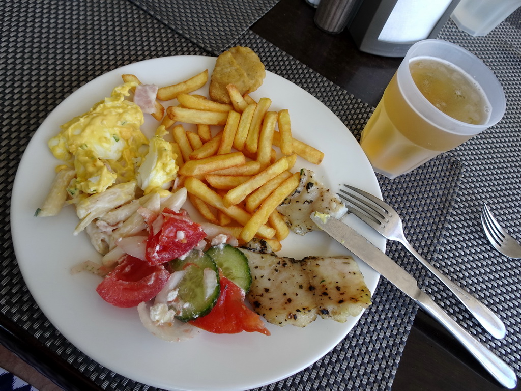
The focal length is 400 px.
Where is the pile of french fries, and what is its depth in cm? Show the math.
Location: (233, 157)
Endpoints: (131, 74), (287, 234)
Size in pixels = sqrt((287 - 131)^2 + (234 - 74)^2) = 223 px
True size: about 16.2 cm
Distance = focal length * true size / size in pixels = 400 * 16.2 / 223 = 29.1 cm
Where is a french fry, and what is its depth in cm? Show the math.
Location: (220, 205)
Endpoints: (184, 180), (273, 236)
Size in pixels = sqrt((273 - 184)^2 + (236 - 180)^2) = 105 px
True size: about 7.1 cm
Distance = focal length * true size / size in pixels = 400 * 7.1 / 105 = 27.0 cm
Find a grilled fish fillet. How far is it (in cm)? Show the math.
Location: (306, 288)
Endpoints: (252, 284), (370, 294)
Size in pixels = sqrt((370 - 252)^2 + (294 - 284)^2) = 118 px
True size: about 7.4 cm
Distance = focal length * true size / size in pixels = 400 * 7.4 / 118 = 25.1 cm
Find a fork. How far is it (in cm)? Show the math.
Location: (396, 233)
Endpoints: (344, 185), (503, 334)
Size in pixels = sqrt((503 - 344)^2 + (334 - 185)^2) = 218 px
True size: about 15.3 cm
Distance = focal length * true size / size in pixels = 400 * 15.3 / 218 = 28.1 cm
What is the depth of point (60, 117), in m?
0.279
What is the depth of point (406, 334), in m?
0.272
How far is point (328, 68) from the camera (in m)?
0.390
